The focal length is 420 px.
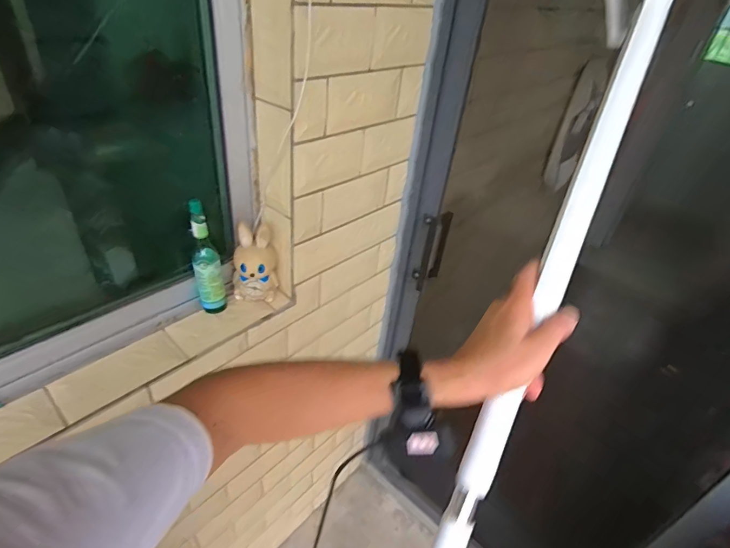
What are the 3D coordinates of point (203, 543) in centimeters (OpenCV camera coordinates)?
(-42.2, 70.6, 108.4)

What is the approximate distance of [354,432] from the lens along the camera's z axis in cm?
154.4

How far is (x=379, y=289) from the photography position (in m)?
1.185

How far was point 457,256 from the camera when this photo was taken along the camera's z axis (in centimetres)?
163.7

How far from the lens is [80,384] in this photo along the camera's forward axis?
0.697 m

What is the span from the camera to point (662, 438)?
1613 millimetres

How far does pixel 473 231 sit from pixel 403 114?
0.782 metres

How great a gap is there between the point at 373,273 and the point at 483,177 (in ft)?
2.139

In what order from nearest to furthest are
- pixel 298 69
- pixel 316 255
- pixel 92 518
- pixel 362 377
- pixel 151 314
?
pixel 92 518 → pixel 362 377 → pixel 298 69 → pixel 151 314 → pixel 316 255

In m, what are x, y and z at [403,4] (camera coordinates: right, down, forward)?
(0.070, -0.489, 0.763)

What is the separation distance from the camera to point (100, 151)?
5.959ft

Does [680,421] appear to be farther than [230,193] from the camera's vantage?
Yes

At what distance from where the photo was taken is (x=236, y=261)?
0.868 metres

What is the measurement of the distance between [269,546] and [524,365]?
4.633 ft

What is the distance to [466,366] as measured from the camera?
39.4 centimetres

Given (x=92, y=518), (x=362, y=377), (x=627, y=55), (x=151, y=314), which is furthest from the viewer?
(x=151, y=314)

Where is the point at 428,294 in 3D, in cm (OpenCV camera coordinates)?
(25.8, 8.2, 170.5)

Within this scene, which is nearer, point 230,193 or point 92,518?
point 92,518

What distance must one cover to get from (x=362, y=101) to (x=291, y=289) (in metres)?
0.406

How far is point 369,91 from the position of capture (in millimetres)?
802

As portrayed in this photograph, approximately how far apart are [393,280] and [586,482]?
1.341 m

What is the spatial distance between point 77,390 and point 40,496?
560mm

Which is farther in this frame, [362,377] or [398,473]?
[398,473]
